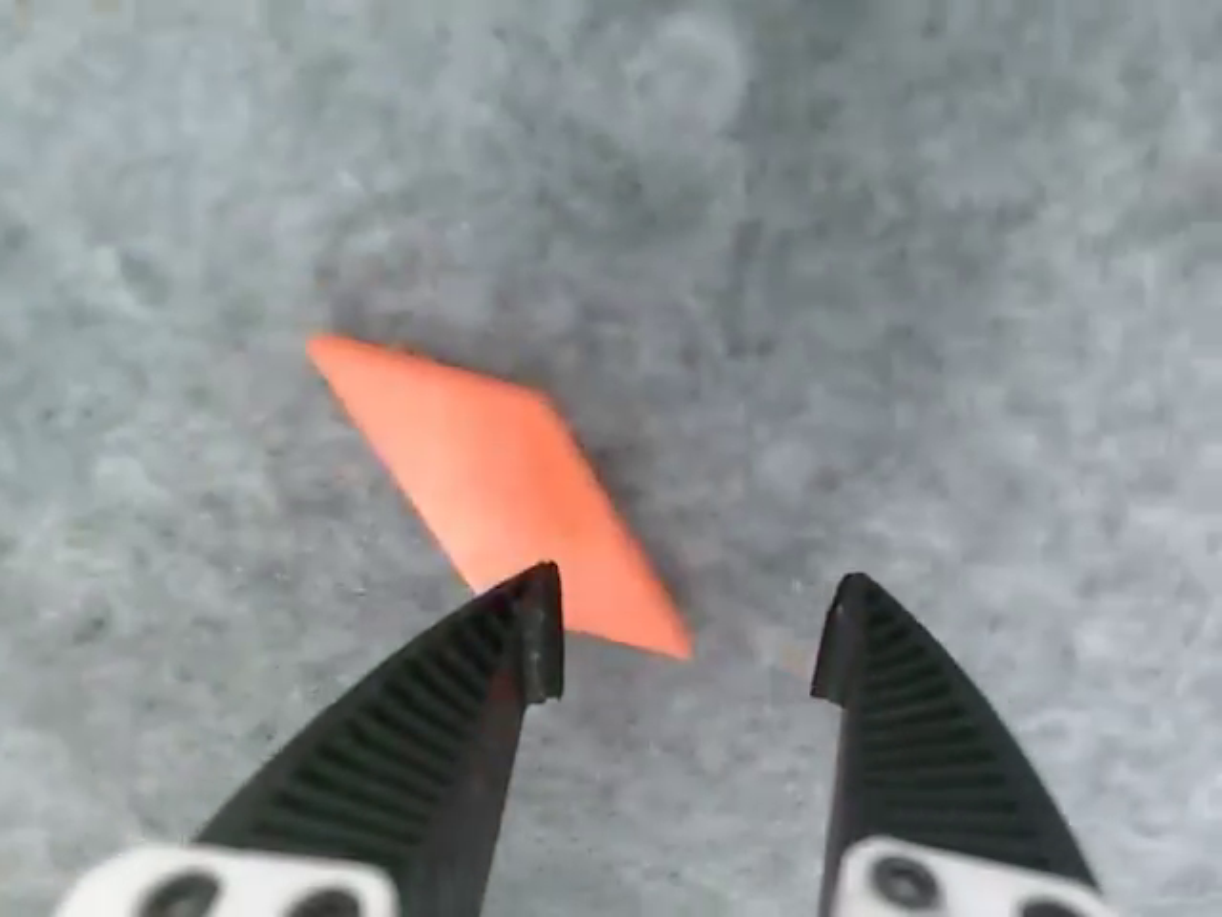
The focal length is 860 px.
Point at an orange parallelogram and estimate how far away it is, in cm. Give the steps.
Position in the image: (499, 488)
Edges: (437, 541), (577, 445)
Span in the image = √((577 − 437)² + (541 − 445)²) = 170 px
True span ≈ 2.9 cm
Distance from the camera = focal length × true span / span in the image = 860 × 2.9 / 170 = 14.7 cm
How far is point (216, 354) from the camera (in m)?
0.137
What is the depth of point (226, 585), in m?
0.150
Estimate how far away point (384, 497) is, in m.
0.145
